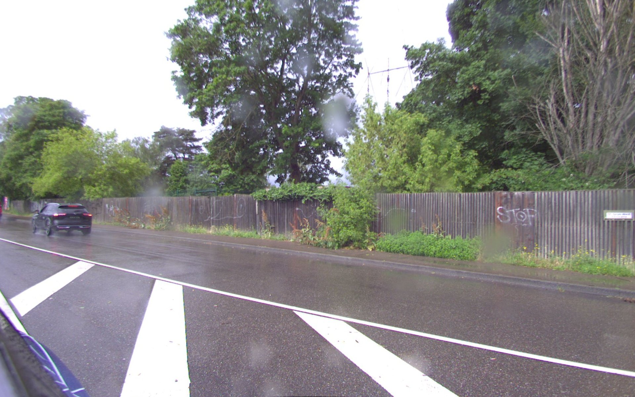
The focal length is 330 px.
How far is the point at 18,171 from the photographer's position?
36.9m

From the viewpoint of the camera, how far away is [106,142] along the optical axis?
108 feet

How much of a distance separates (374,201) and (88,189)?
25.2 m

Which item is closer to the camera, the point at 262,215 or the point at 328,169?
the point at 262,215

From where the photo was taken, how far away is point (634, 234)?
8.19 metres

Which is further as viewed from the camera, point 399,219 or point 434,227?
point 399,219

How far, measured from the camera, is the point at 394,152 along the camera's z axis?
13743 mm

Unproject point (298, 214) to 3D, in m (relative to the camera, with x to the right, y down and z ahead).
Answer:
(-0.62, 0.72, 14.64)

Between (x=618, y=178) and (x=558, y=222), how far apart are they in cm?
209

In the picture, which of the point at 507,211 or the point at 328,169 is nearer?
the point at 507,211

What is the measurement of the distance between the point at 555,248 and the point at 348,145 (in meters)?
9.78

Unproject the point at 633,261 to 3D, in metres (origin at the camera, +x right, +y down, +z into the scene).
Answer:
(7.76, 1.50, 7.97)

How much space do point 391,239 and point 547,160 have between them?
6134mm

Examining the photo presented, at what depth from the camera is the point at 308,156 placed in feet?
93.7

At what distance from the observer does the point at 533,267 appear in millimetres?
8745

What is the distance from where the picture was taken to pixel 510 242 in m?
9.71

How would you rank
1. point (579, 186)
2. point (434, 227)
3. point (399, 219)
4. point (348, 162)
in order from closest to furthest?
point (579, 186) → point (434, 227) → point (399, 219) → point (348, 162)

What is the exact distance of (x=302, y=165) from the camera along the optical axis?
28.5 m

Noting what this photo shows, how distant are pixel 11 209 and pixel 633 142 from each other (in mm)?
72948

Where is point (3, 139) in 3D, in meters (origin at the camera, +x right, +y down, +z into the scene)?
(-34.46, -6.23, 36.74)

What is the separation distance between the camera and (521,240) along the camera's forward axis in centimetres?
961

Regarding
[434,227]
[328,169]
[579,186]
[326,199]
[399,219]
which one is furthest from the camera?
[328,169]

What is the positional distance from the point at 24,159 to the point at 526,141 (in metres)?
43.3
